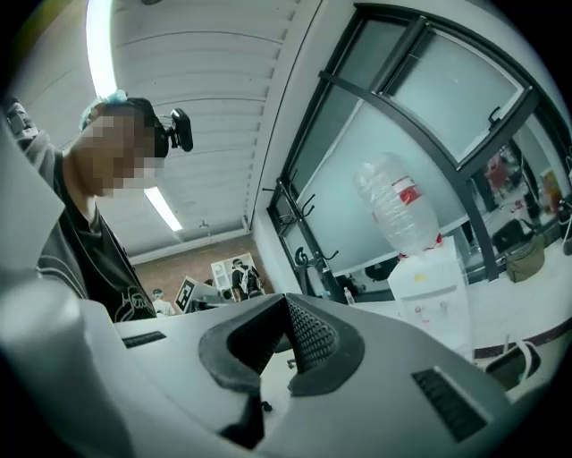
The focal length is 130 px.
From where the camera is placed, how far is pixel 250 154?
6.537ft

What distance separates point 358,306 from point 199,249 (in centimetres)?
369.5

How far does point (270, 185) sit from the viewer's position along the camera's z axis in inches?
98.50

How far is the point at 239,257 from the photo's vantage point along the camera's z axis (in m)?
3.363

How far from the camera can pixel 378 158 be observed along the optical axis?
0.457 m

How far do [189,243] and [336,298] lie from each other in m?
3.467

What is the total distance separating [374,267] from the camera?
4.117 feet

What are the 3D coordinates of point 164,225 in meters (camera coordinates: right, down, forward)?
(-2.572, -0.045, 2.327)

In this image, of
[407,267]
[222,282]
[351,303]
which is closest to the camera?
[407,267]

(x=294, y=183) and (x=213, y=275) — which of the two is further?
(x=213, y=275)

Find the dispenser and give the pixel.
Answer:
[437, 294]

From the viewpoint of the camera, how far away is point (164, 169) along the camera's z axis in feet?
4.754

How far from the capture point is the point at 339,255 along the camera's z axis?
163.3 centimetres

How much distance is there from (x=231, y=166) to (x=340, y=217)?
185.9cm

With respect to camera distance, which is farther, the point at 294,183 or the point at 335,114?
the point at 294,183

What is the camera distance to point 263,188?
97.79 inches

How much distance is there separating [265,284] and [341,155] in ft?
10.427

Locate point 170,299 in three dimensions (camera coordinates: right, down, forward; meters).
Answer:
(-2.776, 1.722, 2.447)
